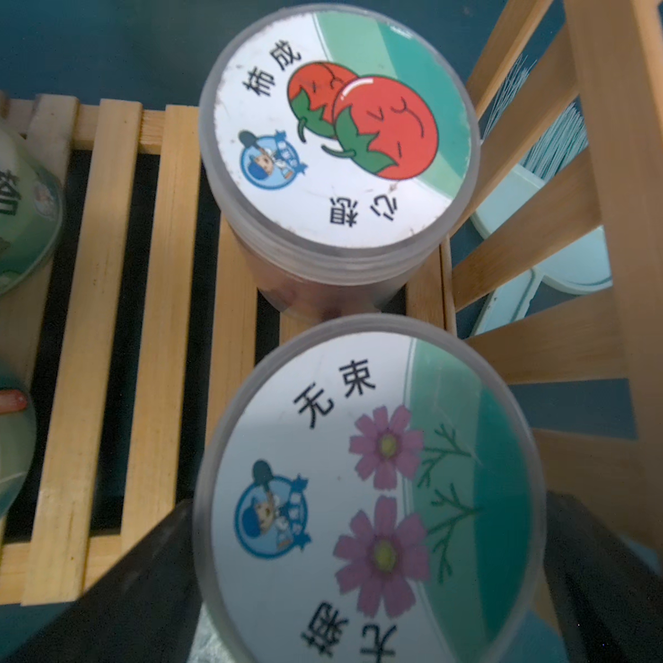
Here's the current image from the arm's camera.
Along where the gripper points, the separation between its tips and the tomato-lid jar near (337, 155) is 5.2 cm.
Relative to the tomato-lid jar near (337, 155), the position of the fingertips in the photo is lower.
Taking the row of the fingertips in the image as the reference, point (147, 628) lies below it.
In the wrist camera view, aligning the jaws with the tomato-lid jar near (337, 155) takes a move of 0.9 cm to the left and 7.7 cm up.
